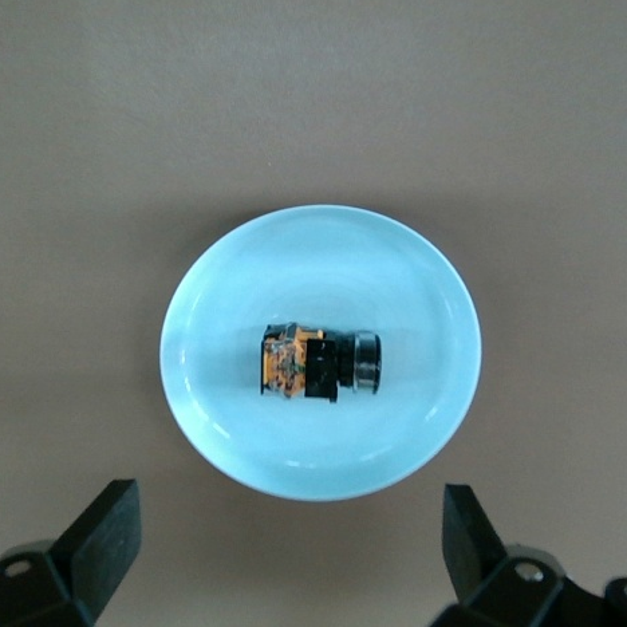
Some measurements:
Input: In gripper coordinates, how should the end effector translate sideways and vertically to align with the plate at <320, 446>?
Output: Go 6 millimeters right and 48 millimeters down.
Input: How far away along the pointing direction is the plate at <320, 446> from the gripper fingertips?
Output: Still 162 millimeters.
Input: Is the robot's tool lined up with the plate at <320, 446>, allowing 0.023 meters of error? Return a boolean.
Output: False
